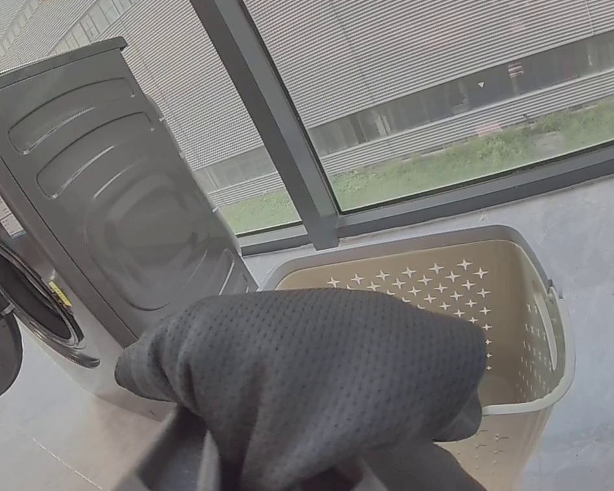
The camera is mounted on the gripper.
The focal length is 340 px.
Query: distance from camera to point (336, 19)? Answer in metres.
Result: That's 0.797 metres.
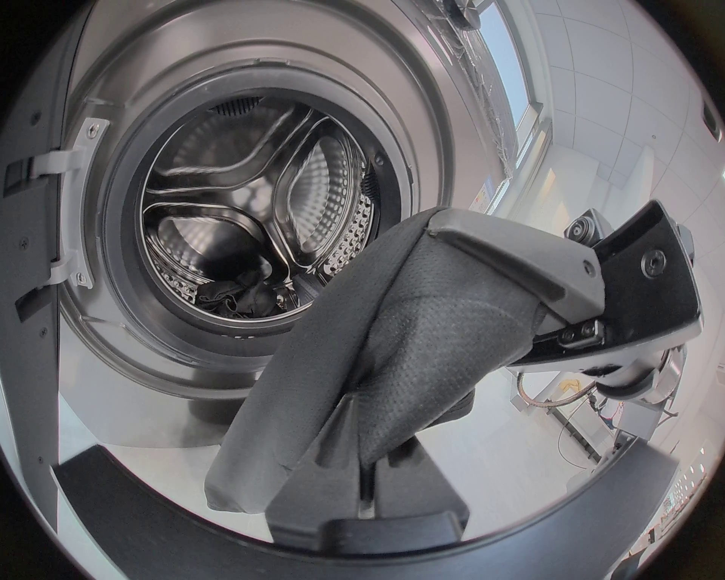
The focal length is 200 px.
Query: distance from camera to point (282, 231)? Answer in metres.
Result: That's 0.441 metres.
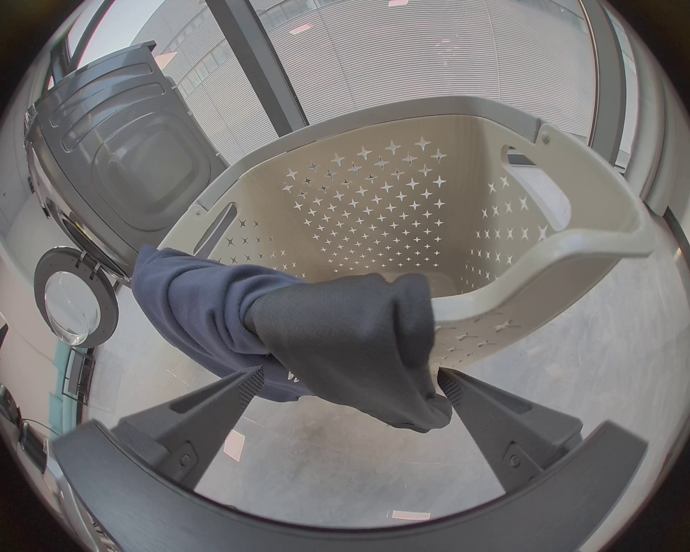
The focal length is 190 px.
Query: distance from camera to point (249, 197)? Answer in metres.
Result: That's 0.278 metres.
